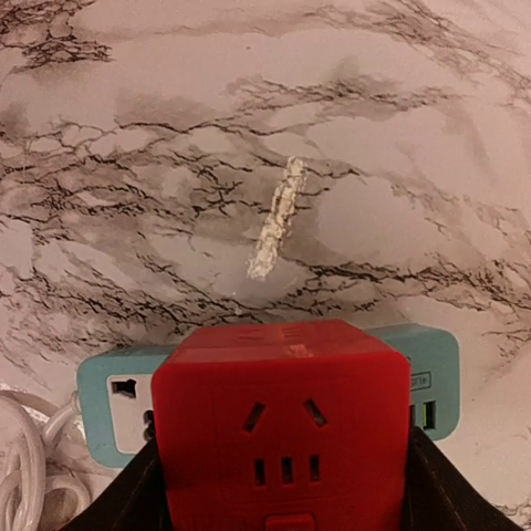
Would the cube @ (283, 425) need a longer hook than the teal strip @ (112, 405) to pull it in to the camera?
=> no
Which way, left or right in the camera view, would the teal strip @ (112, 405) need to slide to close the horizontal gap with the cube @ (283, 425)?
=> right
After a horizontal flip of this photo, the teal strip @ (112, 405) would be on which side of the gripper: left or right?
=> right
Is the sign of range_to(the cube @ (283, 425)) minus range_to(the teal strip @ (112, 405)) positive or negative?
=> negative
